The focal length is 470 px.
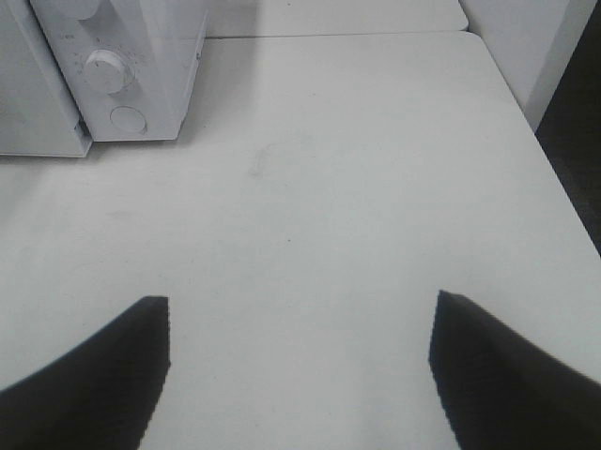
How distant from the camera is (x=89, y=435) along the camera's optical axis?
3.03 inches

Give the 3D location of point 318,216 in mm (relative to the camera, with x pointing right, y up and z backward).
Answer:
(18, -10, -461)

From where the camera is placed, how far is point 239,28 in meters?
0.718

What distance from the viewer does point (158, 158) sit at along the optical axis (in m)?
0.524

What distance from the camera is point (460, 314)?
10.4cm

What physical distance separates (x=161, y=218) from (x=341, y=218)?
177 millimetres

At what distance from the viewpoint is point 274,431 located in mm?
328

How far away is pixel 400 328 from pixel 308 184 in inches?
7.17

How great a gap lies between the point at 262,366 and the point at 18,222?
0.289 metres

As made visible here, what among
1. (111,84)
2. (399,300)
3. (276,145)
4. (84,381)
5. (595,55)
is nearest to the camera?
(84,381)

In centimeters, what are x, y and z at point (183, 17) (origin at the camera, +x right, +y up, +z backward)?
(-13.7, 22.2, -55.2)

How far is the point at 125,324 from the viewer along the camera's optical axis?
0.097 meters

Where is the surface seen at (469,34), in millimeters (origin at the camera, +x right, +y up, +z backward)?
(247, 253, -693)

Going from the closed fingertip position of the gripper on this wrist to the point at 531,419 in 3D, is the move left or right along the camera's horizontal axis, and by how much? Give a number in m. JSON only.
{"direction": "right", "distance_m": 0.037}

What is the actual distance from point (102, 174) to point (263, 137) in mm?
180

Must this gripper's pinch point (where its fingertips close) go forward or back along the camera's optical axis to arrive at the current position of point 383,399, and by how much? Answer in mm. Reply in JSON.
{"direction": "forward", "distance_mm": 221}

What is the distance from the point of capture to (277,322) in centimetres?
38.5

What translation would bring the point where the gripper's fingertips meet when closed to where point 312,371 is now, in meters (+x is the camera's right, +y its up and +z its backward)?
(0.009, -0.094, -0.235)

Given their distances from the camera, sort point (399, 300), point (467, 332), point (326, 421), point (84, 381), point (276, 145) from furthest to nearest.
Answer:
point (276, 145) > point (399, 300) > point (326, 421) > point (467, 332) > point (84, 381)

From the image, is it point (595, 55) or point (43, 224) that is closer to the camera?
point (43, 224)

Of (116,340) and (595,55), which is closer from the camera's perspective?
(116,340)

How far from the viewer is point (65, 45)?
43.4cm

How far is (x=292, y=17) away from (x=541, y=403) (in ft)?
2.444

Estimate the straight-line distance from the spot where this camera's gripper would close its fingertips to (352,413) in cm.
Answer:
24.6

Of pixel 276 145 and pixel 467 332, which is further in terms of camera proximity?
pixel 276 145

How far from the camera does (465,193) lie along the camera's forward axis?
0.478m

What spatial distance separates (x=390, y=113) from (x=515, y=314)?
11.08 inches
